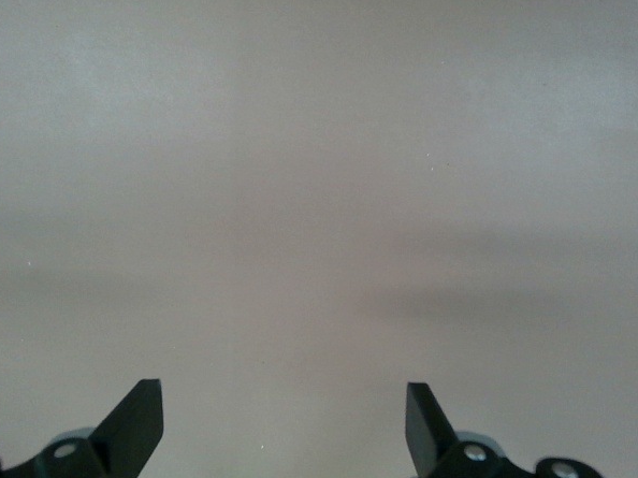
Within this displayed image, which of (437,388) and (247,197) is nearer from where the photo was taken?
(247,197)

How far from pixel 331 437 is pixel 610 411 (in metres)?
0.421

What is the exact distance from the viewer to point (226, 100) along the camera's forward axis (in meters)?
0.517

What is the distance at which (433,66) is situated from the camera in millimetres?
511

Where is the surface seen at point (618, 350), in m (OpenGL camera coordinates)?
(0.433, -0.162, -0.599)

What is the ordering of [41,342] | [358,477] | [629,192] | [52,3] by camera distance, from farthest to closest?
[358,477] → [41,342] → [629,192] → [52,3]

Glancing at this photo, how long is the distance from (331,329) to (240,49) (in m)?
0.385

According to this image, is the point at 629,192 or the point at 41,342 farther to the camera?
the point at 41,342

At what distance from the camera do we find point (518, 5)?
0.497 metres

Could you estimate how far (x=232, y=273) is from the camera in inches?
22.38

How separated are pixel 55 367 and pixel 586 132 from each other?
0.801 metres

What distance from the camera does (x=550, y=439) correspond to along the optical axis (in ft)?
2.065

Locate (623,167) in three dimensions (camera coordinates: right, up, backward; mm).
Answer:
(397, 94, -541)

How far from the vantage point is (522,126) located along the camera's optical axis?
1.733 feet

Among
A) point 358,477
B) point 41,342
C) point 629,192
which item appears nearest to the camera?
point 629,192

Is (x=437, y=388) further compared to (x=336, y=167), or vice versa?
(x=437, y=388)

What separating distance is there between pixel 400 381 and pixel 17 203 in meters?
0.582

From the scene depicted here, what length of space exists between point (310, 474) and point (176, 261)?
0.390 meters

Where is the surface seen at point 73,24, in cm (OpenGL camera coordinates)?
(-29.7, 26.0, -49.6)

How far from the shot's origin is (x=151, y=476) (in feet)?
2.110

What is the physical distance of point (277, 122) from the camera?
52.5 centimetres

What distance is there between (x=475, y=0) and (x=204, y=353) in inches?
22.86

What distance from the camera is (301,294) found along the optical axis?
0.576 m
